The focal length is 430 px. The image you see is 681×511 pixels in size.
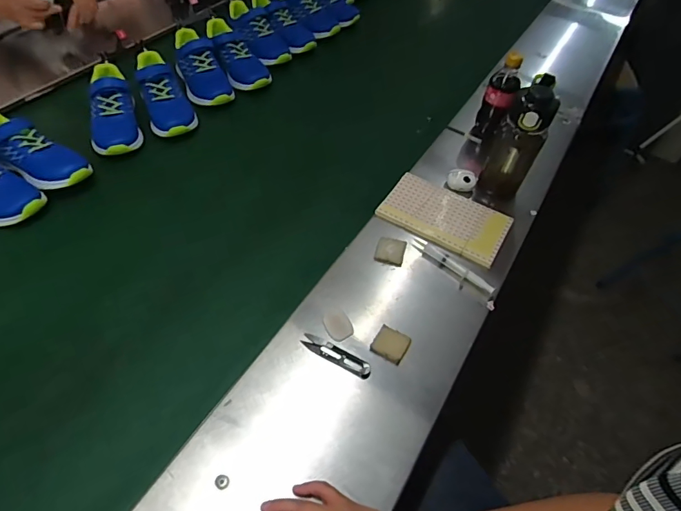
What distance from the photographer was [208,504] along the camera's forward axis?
0.48 m

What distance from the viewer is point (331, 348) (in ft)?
1.96

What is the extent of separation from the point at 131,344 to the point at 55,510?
0.20 m

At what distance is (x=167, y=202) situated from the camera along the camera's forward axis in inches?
30.33

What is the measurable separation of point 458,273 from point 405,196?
7.09 inches

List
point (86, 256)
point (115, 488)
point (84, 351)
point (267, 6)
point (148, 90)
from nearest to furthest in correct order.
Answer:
point (115, 488)
point (84, 351)
point (86, 256)
point (148, 90)
point (267, 6)

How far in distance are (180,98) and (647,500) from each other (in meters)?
0.93

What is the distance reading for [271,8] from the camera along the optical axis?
3.646 ft

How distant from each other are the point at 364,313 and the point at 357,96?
0.63m

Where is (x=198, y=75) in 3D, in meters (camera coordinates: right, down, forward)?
(-0.311, -0.395, 0.950)

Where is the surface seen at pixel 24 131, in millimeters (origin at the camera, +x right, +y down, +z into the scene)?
(-554, -218, 758)

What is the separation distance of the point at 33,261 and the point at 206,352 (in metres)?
0.36

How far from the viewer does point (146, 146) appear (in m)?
0.88

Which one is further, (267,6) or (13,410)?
(267,6)

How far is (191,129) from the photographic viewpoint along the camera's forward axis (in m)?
0.88

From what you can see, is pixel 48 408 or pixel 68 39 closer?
pixel 48 408

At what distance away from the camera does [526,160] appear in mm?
736

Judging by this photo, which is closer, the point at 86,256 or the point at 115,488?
the point at 115,488

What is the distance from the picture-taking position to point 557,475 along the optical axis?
1206mm

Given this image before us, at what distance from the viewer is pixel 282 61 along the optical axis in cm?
106.1

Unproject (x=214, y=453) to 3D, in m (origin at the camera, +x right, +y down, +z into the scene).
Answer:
(-0.148, 0.233, 0.508)

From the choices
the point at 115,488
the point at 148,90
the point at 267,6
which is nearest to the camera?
the point at 115,488

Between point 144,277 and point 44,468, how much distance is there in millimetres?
294
